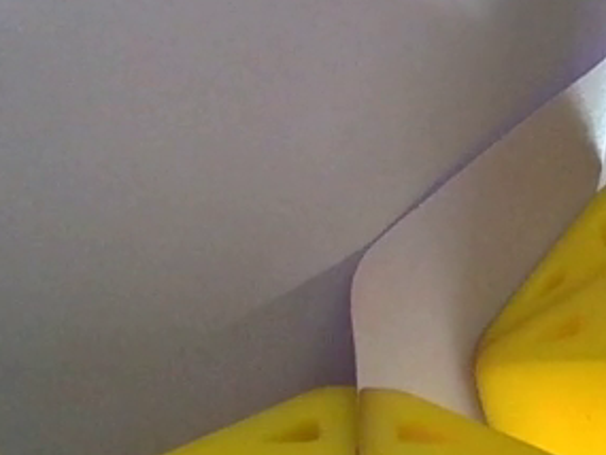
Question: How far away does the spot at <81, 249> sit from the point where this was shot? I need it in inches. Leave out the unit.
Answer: 3.3

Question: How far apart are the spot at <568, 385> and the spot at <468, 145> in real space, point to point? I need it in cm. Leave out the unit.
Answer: 3.3

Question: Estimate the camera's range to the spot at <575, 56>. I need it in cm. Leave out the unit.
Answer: 11.7

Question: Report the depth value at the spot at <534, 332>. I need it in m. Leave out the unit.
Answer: 0.100

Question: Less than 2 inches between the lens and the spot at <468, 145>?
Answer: No.

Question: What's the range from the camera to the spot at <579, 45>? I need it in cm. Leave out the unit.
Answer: 11.7

